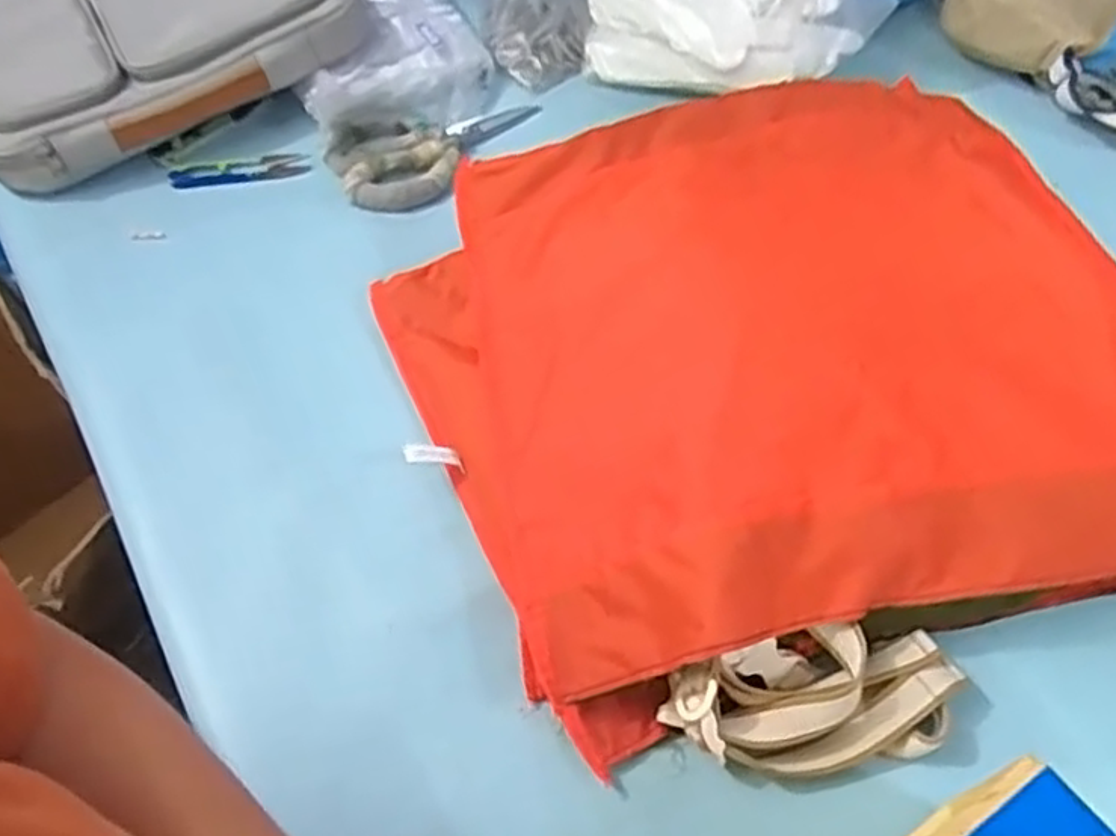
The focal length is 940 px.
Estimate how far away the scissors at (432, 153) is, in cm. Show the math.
Edges: (332, 140), (536, 114)
Real size across the view ≈ 17.7 cm
Size in the image = sqrt((536 - 332)^2 + (140 - 114)^2) = 206 px
Depth = focal length * real size / size in the image = 940 * 17.7 / 206 = 80.8 cm
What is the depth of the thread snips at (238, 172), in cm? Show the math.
Edges: (167, 179), (310, 165)
Real size across the view ≈ 12.3 cm
Size in the image = sqrt((310 - 167)^2 + (179 - 165)^2) = 144 px
Depth = focal length * real size / size in the image = 940 * 12.3 / 144 = 80.3 cm
